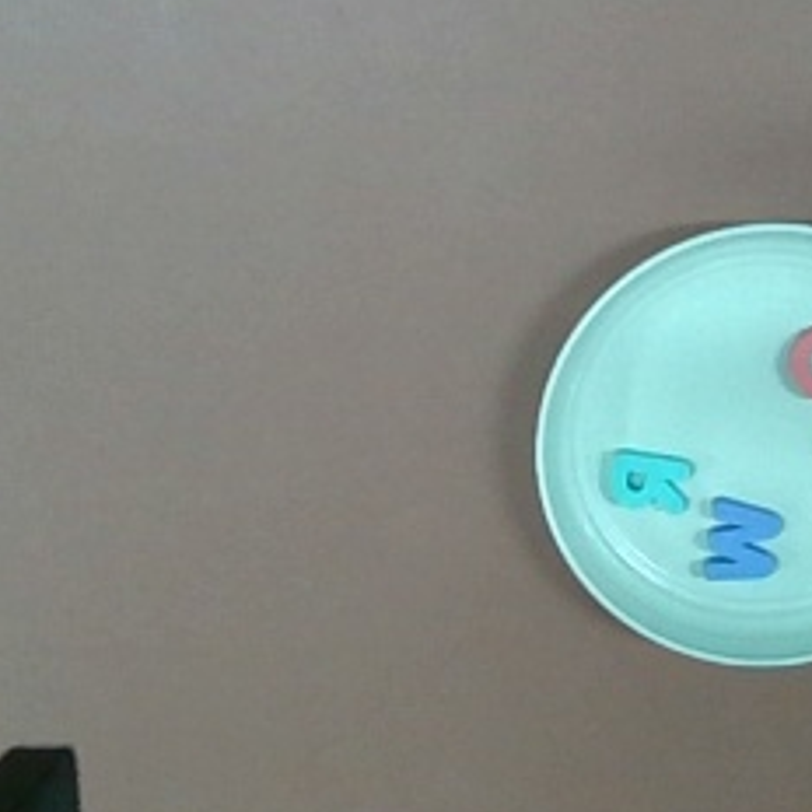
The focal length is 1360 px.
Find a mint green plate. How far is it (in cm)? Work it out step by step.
Pixel: (701, 495)
Endpoints: (770, 225), (770, 663)
Size in pixels = 663 − 225 = 438 px
Physical size ≈ 19.5 cm
Distance = focal length × physical size ÷ size in pixels = 1360 × 19.5 ÷ 438 = 60.5 cm
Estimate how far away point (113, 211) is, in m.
0.582
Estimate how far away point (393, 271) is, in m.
0.589
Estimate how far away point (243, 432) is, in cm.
60.5
